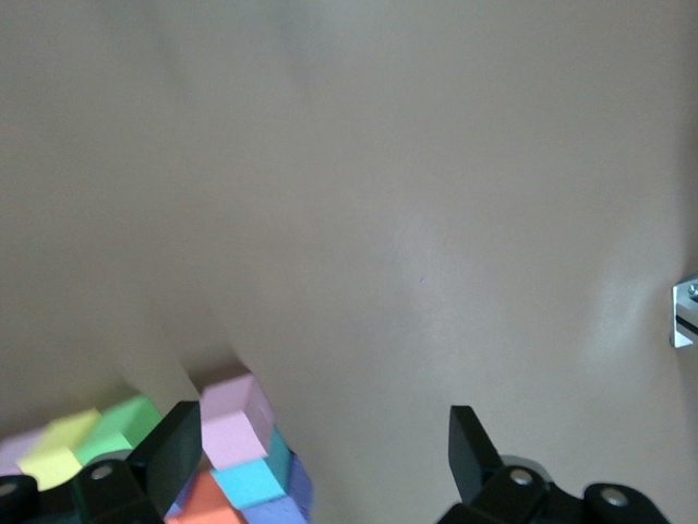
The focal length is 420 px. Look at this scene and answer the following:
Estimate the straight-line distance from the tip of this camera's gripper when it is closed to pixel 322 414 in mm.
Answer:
351

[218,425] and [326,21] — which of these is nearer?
[326,21]

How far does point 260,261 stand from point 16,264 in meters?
0.240

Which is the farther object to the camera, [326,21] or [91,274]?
[91,274]

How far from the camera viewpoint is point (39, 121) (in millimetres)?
370

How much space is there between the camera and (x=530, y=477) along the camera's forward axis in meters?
0.104

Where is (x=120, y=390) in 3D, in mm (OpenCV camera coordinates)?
(-262, 140, 474)

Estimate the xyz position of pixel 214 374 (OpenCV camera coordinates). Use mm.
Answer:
(-155, 121, 471)

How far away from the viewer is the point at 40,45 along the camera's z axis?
0.349 metres

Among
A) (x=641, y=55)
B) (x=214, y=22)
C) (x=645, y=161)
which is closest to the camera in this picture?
(x=214, y=22)

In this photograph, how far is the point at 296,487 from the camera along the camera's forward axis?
0.480 m

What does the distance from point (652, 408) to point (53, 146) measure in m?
0.710

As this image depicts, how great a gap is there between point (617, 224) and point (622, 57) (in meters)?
0.156

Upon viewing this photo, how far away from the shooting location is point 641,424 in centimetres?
52.1

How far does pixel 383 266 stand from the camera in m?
0.433

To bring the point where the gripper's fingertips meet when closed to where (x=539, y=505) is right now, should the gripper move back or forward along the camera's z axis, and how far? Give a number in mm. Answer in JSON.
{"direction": "back", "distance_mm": 69}

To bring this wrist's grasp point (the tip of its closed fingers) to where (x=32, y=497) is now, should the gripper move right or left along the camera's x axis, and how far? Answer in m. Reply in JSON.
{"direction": "left", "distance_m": 0.064}

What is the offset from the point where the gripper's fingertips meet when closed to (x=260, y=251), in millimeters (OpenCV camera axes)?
(-82, -77, 257)

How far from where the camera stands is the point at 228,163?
1.278ft

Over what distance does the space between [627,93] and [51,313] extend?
0.604 metres

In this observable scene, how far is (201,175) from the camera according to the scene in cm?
39.2

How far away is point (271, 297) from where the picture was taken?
44.0 cm

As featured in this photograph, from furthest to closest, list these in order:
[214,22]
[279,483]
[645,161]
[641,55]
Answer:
1. [279,483]
2. [645,161]
3. [641,55]
4. [214,22]

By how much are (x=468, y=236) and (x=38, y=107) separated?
409 millimetres

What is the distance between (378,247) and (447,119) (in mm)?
136

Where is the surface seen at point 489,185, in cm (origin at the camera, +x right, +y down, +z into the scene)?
(13.2, -7.9, 40.7)
